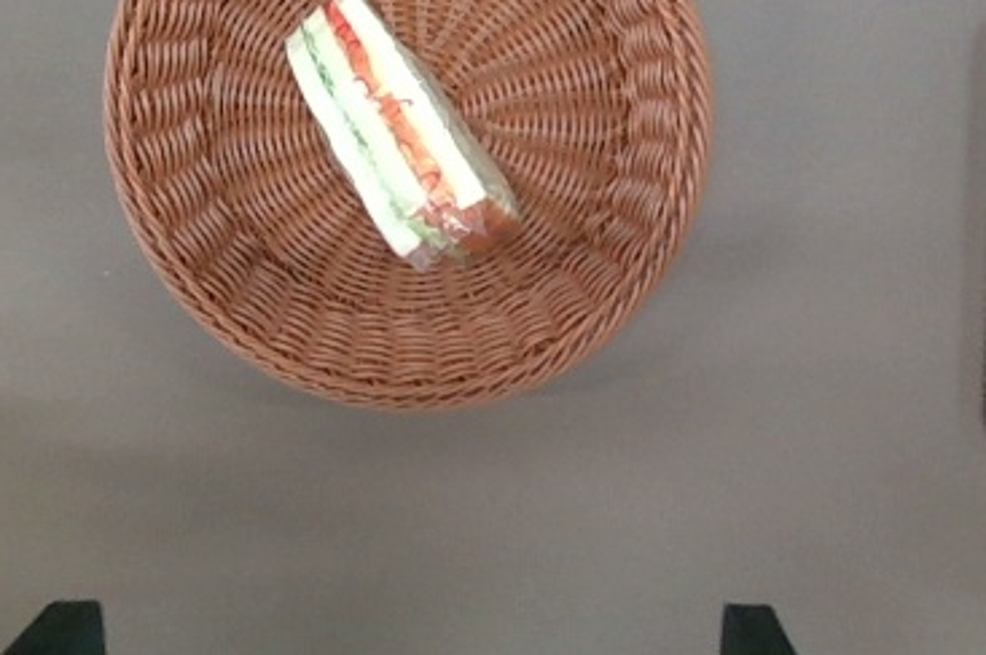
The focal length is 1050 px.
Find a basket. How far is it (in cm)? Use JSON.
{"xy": [210, 272], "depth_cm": 53.5}
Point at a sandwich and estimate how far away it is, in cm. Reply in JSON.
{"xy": [398, 127], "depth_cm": 45.8}
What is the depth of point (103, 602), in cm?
63.0
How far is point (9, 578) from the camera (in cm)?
62.6
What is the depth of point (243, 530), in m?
0.617
